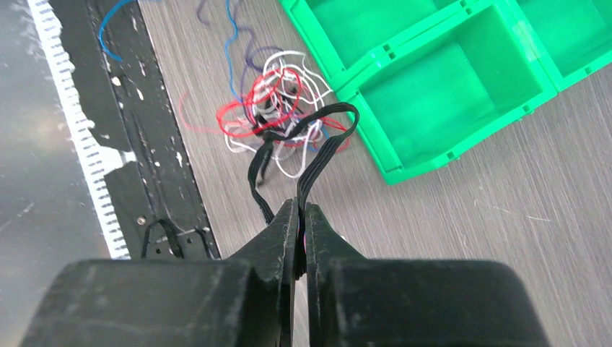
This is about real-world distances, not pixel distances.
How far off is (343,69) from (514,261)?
314 mm

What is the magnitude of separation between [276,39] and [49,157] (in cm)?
31.7

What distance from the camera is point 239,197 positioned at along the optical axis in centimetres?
38.5

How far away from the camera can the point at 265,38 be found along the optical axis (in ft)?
1.26

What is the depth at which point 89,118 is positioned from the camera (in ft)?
1.25

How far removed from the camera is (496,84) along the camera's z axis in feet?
1.17

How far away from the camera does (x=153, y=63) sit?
15.18 inches

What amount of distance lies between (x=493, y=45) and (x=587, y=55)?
122mm

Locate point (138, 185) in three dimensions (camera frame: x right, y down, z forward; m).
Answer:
(-0.207, 0.013, 0.381)

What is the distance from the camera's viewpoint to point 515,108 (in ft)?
1.00

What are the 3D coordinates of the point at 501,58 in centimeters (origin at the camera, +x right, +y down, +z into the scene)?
(20.7, -12.4, 33.1)

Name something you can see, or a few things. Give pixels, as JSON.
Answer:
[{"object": "black cable", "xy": [320, 160]}]

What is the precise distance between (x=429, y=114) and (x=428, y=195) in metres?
0.10

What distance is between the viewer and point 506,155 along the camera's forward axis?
383 millimetres

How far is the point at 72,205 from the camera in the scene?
15.04 inches
